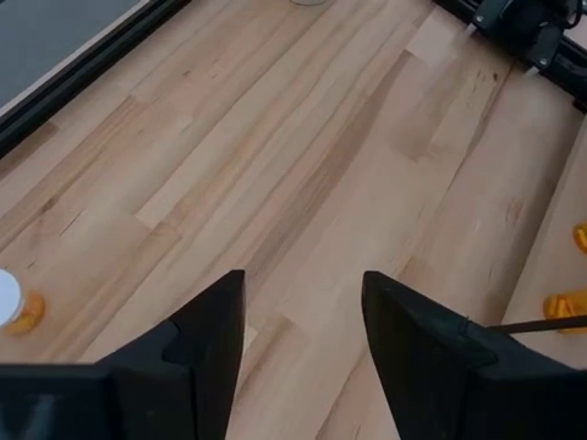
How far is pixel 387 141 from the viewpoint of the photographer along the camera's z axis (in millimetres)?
485

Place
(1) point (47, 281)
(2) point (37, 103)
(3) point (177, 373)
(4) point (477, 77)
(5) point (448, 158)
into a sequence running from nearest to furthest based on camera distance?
1. (3) point (177, 373)
2. (1) point (47, 281)
3. (2) point (37, 103)
4. (5) point (448, 158)
5. (4) point (477, 77)

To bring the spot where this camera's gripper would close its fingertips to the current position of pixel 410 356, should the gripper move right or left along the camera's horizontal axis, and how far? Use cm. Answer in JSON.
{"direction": "right", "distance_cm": 1.9}

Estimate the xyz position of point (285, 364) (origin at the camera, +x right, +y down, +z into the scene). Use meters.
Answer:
(-0.008, 0.134, 0.364)

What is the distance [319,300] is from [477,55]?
0.438 meters

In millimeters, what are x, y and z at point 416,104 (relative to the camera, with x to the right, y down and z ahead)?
(157, -149, 518)

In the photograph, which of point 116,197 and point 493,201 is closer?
point 116,197

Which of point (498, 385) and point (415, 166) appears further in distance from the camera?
point (415, 166)

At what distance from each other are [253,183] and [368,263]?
14.8 cm

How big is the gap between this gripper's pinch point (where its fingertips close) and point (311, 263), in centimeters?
29.7

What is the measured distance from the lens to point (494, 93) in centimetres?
56.2

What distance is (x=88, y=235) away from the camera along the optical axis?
358 millimetres

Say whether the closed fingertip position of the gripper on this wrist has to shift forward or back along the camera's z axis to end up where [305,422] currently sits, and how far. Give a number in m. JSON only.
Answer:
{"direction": "forward", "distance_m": 0.241}

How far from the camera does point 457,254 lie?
1.485 feet

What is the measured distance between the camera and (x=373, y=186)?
45.7 cm

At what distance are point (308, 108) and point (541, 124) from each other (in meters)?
0.336

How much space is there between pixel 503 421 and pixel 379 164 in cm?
43.2

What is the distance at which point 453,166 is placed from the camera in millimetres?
496

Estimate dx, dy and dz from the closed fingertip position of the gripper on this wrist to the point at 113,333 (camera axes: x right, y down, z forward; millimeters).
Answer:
(-162, 79, 226)

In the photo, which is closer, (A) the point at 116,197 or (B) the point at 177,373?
(B) the point at 177,373

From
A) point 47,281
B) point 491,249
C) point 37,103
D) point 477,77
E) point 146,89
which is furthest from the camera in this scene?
point 477,77

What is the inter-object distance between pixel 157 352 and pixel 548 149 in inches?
24.35

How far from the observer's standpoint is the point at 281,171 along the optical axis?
43.4 centimetres

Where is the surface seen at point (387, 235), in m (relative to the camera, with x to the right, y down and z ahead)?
(0.101, 0.017, 0.439)

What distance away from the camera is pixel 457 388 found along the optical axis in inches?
2.52

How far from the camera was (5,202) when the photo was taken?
34.9cm
